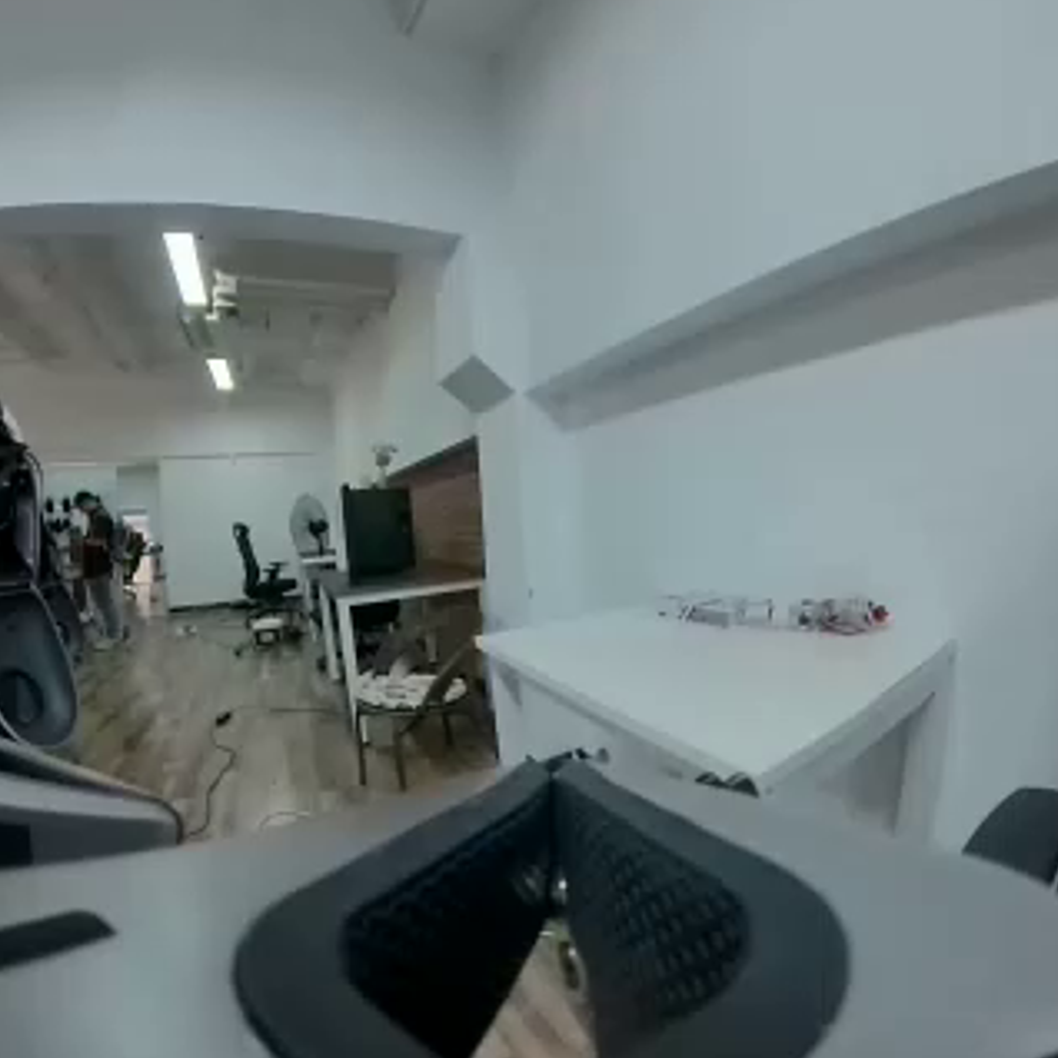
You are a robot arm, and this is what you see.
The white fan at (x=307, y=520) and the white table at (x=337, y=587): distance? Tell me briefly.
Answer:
About 3.382 m, straight-line.
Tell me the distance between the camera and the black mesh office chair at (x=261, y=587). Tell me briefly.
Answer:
About 5.165 m.
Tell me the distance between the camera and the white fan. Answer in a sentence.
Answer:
I'd estimate 5.322 m.
